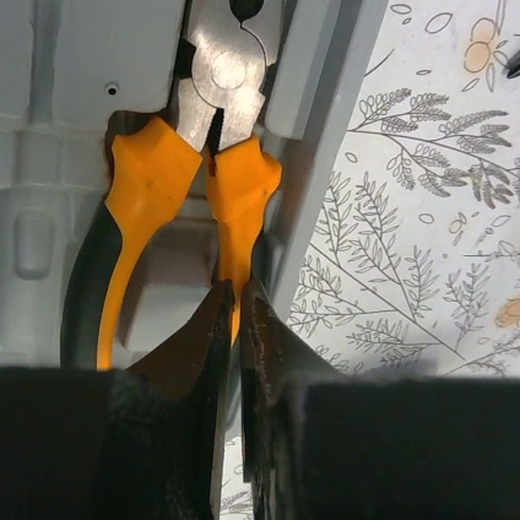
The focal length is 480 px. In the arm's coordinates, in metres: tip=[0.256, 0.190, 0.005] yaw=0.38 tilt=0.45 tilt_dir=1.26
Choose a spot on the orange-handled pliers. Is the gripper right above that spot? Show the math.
Orange-handled pliers: pixel (234, 16)
Spot straight below the gripper: (220, 265)
Error right in the image ≈ -0.002 m
Error up in the image ≈ 0.079 m
Image right, in the arm's axes = (cos(yaw), sin(yaw)) = (cos(0.38), sin(0.38)) = (0.929, 0.371)
Image up, in the arm's axes = (-sin(yaw), cos(yaw)) = (-0.371, 0.929)
Move = error right × image right + error up × image up = -0.002 × (0.929, 0.371) + 0.079 × (-0.371, 0.929) = (-0.031, 0.073) m
Goal = tip + move = (0.256, 0.190) + (-0.031, 0.073) = (0.225, 0.263) m
Length of the move = √((-0.031)² + 0.073²) = 0.079 m
Lined up (within 0.02 m)? 0.079 ≥ 0.02, so no
